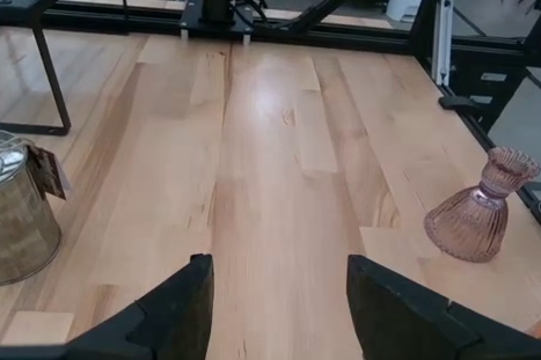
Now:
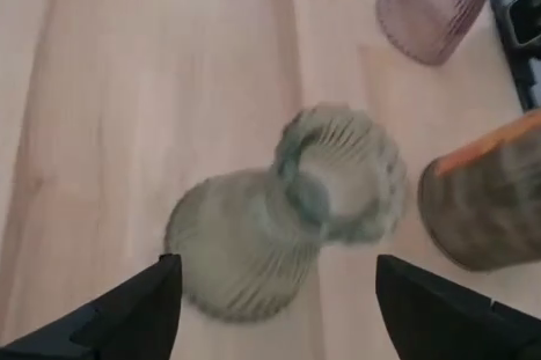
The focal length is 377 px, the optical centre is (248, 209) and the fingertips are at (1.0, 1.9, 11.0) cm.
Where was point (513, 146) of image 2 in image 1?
out of view
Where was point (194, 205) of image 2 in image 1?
out of view
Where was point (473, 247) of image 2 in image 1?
out of view
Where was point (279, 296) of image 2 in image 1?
out of view
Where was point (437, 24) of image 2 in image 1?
[478, 230]
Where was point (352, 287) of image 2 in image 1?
out of view
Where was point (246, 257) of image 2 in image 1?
out of view
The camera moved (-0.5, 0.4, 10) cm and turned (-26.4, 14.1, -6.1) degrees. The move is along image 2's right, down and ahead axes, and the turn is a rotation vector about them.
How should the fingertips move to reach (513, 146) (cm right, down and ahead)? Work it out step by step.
Match in image 1: out of view, so can't triangulate
Depth: about 17.6 cm
Right of the camera: about 12.6 cm
Down from the camera: about -3.0 cm
Offset = (right, down, depth) - fingertips = (12.6, -3.0, 17.6) - (1.0, 1.9, 11.0) = (11.6, -4.9, 6.6) cm
Between the fingers? no
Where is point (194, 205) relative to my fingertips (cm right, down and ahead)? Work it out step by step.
Match in image 1: out of view, so can't triangulate
Depth: about 16.0 cm
Right of the camera = (x - centre x) * depth / focal length = (194 - 248) * 16.0 / 377 = -2.3 cm
Down from the camera = (y - centre y) * depth / focal length = (205 - 209) * 16.0 / 377 = -0.2 cm
Offset = (right, down, depth) - fingertips = (-2.3, -0.2, 16.0) - (1.0, 1.9, 11.0) = (-3.3, -2.1, 5.0) cm
Between the fingers? no
